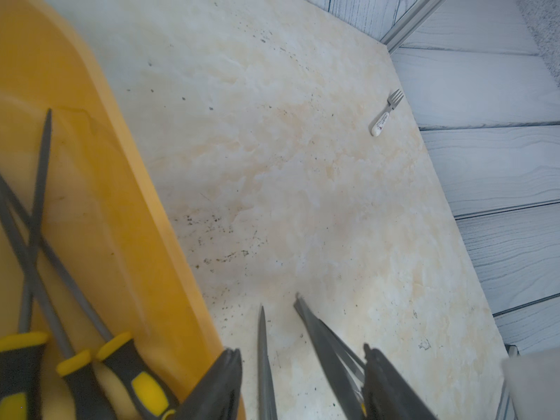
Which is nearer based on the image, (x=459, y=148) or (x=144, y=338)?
(x=144, y=338)

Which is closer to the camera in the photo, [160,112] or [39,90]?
[39,90]

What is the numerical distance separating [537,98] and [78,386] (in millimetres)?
731

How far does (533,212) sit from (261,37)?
1.976 ft

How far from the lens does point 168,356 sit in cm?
13.5

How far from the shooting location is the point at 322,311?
22.4 cm

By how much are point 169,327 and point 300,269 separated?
0.415 feet

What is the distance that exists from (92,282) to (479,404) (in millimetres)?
539

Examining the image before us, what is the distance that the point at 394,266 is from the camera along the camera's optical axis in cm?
32.2

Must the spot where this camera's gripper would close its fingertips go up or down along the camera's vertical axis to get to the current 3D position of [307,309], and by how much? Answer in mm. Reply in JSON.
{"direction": "down", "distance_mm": 33}

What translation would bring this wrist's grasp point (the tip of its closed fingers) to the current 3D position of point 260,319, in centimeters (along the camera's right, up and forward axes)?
(-2.0, -2.8, 9.3)

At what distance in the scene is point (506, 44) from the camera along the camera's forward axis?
1.484 feet

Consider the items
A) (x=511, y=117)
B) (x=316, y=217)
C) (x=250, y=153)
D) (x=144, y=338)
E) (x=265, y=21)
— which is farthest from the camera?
(x=511, y=117)

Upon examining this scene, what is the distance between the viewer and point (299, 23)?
363 millimetres

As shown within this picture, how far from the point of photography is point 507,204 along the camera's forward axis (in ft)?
1.575

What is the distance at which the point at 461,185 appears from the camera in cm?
52.8

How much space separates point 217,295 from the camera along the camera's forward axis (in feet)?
0.568

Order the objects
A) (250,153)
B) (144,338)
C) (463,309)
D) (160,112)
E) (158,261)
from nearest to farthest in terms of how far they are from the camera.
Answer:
(158,261), (144,338), (160,112), (250,153), (463,309)

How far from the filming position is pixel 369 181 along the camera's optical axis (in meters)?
0.349

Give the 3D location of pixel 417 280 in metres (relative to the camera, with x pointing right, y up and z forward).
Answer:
(0.210, -0.102, 0.344)

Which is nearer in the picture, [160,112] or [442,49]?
[160,112]

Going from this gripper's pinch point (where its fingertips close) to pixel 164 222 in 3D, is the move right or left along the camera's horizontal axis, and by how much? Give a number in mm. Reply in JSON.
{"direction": "left", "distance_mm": 55}

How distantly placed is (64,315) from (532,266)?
2.413ft

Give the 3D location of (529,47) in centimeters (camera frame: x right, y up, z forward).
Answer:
(47.8, 29.1, 43.4)

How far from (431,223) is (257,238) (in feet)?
1.272

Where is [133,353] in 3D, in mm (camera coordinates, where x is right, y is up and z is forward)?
(-79, -72, 128)

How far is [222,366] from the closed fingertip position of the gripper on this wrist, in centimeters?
2.9
